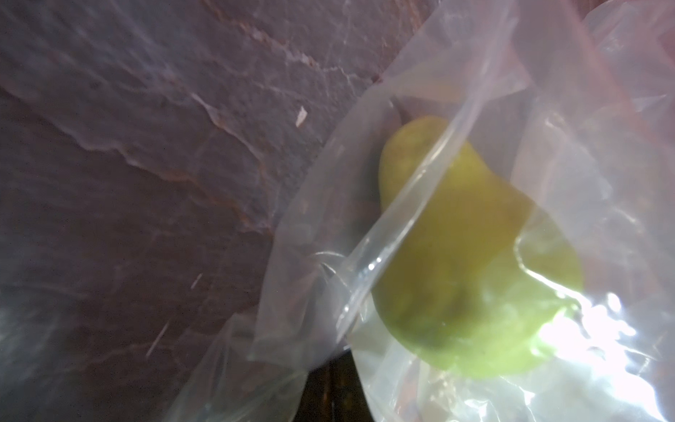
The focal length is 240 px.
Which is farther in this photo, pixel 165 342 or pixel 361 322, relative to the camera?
pixel 361 322

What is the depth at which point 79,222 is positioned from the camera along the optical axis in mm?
56

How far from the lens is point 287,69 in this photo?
0.078 metres

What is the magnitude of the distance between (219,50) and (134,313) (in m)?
0.071

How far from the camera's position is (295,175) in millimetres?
86

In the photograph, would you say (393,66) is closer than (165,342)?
No

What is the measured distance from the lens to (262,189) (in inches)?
3.14

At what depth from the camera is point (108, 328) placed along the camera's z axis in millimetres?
62

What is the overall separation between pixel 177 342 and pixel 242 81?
7.5 centimetres

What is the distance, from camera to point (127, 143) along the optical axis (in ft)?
0.191

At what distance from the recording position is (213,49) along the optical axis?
0.065 m

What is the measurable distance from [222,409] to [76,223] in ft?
0.225

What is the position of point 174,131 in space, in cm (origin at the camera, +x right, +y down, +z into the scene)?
(-4.3, -2.0, 6.3)

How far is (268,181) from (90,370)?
0.065m

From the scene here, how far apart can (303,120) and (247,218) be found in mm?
37

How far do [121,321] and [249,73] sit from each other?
7.3cm

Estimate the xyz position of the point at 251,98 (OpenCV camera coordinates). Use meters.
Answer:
(-0.026, -0.032, 0.073)

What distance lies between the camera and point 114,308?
62mm

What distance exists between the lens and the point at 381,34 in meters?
0.097

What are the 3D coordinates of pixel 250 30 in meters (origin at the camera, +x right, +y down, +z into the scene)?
(-0.025, -0.049, 0.070)
